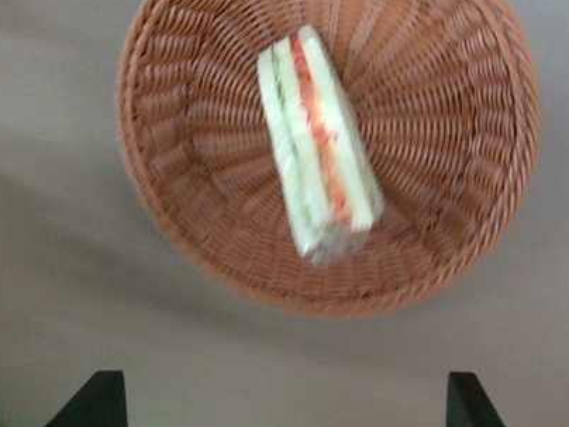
Question: What depth does the camera see point [292, 117] at?
(A) 79 millimeters
(B) 356 millimeters
(C) 37 millimeters
(D) 168 millimeters
Answer: B

Question: I'm checking: point [185, 42] further than 700 millimeters from the camera?
(A) No
(B) Yes
Answer: A

Question: Which sits in front relative to the camera, point [275, 59] or point [13, 250]?
(A) point [13, 250]
(B) point [275, 59]
Answer: B

